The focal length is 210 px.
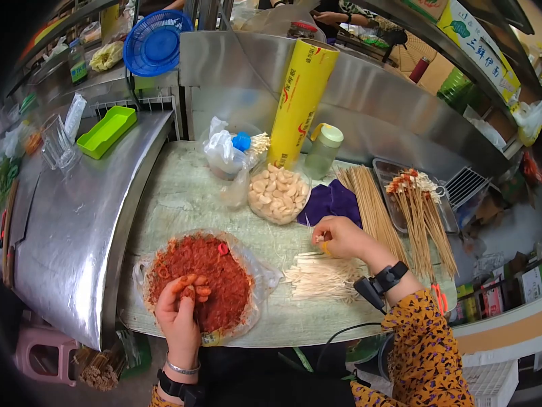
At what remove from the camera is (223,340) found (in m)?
0.283

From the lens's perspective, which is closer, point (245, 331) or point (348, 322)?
point (245, 331)

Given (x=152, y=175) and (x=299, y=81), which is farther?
(x=152, y=175)

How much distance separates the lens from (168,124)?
1.651 feet

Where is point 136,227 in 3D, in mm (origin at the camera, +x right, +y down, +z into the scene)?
(-322, 51, 419)

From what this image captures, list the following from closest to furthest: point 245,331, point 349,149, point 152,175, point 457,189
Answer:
point 245,331
point 152,175
point 349,149
point 457,189

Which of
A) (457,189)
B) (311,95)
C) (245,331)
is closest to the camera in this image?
(245,331)

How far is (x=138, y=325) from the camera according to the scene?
1.008ft

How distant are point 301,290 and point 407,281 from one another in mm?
217

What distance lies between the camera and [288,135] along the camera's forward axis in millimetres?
469

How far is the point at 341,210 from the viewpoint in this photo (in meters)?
0.528

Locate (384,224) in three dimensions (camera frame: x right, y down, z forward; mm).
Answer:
(320, 58, 525)

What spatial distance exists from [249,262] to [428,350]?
34.4cm

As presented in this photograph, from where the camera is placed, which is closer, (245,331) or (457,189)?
(245,331)

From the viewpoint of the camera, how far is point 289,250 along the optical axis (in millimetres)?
465

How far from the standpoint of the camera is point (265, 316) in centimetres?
37.3

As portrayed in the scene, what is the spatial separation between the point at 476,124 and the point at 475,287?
1.497 meters

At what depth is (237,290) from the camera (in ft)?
1.177

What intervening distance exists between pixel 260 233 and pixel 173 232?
0.204m

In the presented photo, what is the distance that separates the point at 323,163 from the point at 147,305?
22.21 inches

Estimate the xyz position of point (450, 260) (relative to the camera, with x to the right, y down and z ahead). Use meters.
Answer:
(0.548, 0.170, 0.448)

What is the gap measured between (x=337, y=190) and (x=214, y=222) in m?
0.339

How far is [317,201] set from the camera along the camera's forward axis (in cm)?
54.6
